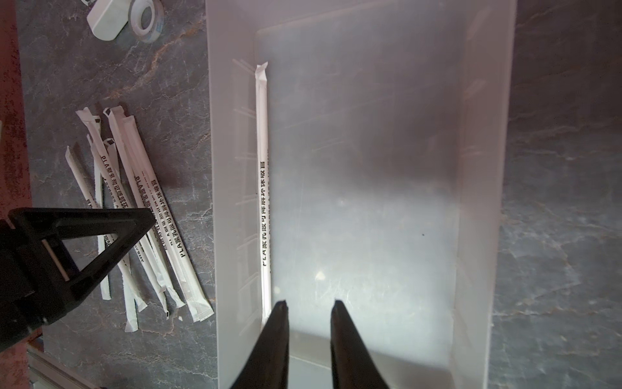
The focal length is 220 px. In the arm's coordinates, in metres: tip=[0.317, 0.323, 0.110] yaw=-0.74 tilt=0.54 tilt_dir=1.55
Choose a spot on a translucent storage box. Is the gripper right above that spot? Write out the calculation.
Translucent storage box: at (389, 76)
Spot straight below the gripper: (349, 249)
Offset right in the image ≈ 0.027 m
Offset up in the image ≈ 0.126 m
Image right, in the arm's axes = (cos(yaw), sin(yaw)) = (cos(-0.74), sin(-0.74)) = (0.738, -0.674)
Image up, in the arm's axes = (-sin(yaw), cos(yaw)) = (0.674, 0.738)
Move = offset right × image right + offset up × image up = 0.027 × (0.738, -0.674) + 0.126 × (0.674, 0.738) = (0.105, 0.075) m
Target = tip + move = (0.317, 0.323) + (0.105, 0.075) = (0.422, 0.398) m
Distance to move = √(0.105² + 0.075²) = 0.129 m
Lined up (within 0.02 m)? 0.129 ≥ 0.02, so no
